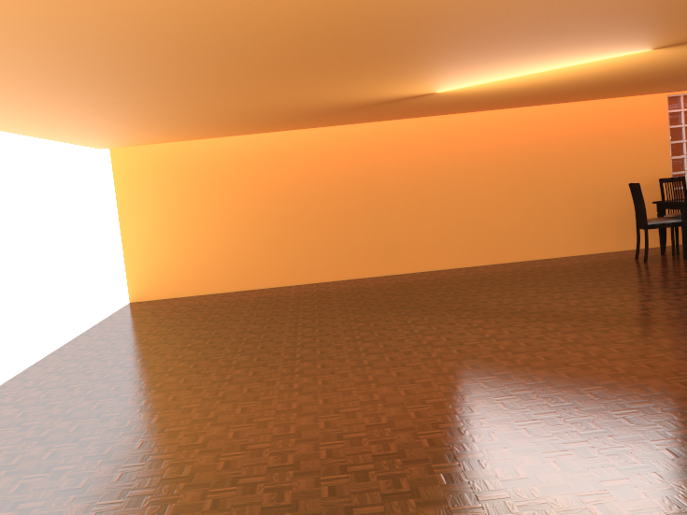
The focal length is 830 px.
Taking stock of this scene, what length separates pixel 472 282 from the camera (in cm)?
816

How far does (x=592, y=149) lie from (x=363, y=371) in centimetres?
573

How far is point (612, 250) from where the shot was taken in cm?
958

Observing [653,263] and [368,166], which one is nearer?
[653,263]

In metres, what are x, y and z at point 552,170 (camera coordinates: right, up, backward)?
(2.39, 0.99, -9.47)

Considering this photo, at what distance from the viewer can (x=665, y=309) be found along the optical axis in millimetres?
5748

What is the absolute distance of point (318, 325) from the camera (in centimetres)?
654

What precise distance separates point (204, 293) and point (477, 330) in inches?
177

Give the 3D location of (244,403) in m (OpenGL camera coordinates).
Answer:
(-0.52, -0.77, -4.34)

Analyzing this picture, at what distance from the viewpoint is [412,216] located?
946 cm

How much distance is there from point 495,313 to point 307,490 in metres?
3.56

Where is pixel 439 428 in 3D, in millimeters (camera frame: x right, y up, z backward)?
(416, -740, -3569)

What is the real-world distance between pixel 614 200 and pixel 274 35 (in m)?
7.02

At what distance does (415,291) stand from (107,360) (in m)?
3.15

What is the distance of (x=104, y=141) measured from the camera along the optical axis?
785 centimetres

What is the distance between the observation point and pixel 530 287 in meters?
7.45

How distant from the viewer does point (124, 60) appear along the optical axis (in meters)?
3.61

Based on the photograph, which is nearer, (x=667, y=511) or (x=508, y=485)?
(x=667, y=511)

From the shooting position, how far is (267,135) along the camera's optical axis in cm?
931

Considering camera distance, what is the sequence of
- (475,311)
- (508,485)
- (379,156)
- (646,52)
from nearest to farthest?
1. (508,485)
2. (646,52)
3. (475,311)
4. (379,156)

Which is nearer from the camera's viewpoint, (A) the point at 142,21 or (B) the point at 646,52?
(A) the point at 142,21

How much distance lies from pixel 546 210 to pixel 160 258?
4.43 meters

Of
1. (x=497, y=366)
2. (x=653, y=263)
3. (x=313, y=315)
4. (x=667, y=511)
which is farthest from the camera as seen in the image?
(x=653, y=263)
